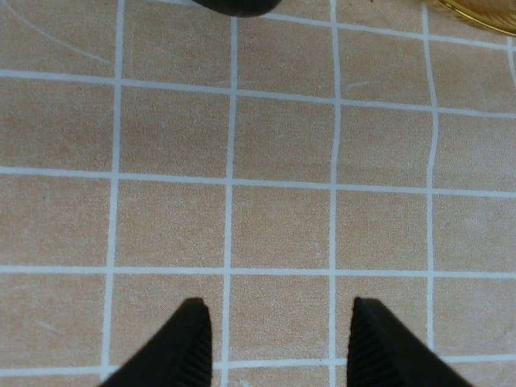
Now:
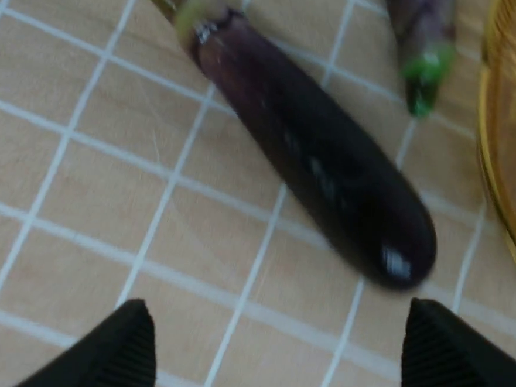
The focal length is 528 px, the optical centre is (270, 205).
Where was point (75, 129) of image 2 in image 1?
out of view
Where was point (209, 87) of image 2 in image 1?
out of view
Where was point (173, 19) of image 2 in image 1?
out of view
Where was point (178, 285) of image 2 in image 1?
[45, 82]
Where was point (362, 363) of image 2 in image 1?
[261, 103]
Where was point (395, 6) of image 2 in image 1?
out of view
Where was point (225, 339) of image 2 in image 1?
[115, 120]
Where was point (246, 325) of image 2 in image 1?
[131, 101]
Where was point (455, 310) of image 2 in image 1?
[334, 28]
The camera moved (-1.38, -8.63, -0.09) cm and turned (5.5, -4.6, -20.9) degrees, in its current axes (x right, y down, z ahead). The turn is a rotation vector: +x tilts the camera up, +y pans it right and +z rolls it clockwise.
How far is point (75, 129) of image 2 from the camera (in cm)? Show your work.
Same point in image 1: out of view, so can't triangulate
Estimated depth: about 22.0 cm
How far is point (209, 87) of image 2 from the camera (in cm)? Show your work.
Same point in image 1: out of view, so can't triangulate
Estimated depth: about 23.4 cm
